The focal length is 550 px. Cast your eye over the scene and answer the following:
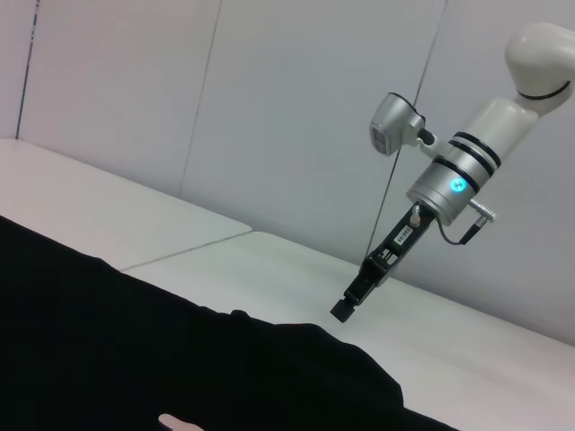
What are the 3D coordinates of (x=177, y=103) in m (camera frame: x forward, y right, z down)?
(0.948, -0.180, -0.199)

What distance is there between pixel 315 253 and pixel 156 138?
1.157ft

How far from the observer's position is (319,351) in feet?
1.669

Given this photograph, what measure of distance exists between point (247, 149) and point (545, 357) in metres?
0.536

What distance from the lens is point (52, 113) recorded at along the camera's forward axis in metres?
1.024

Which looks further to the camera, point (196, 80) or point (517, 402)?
point (196, 80)

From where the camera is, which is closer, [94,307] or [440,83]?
[94,307]

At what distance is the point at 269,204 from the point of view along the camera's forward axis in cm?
92.3

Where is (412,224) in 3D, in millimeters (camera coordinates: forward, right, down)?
(533, 128, 5)

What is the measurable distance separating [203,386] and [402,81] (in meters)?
0.576

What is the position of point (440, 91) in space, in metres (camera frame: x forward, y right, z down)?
(0.809, 0.233, -0.187)

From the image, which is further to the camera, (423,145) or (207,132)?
(207,132)

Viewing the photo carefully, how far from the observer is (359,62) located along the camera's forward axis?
838 millimetres

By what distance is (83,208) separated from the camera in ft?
2.527

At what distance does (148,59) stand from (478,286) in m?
0.658

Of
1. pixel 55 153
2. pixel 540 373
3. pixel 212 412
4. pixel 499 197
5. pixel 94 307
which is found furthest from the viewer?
pixel 55 153

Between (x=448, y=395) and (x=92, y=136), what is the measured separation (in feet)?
2.519

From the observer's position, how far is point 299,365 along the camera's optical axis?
470 millimetres

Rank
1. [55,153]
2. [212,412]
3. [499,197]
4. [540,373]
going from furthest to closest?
[55,153]
[499,197]
[540,373]
[212,412]

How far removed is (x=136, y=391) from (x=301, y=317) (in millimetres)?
256

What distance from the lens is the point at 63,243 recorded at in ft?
2.067

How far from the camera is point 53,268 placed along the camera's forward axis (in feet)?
1.832

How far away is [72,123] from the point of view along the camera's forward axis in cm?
101.7
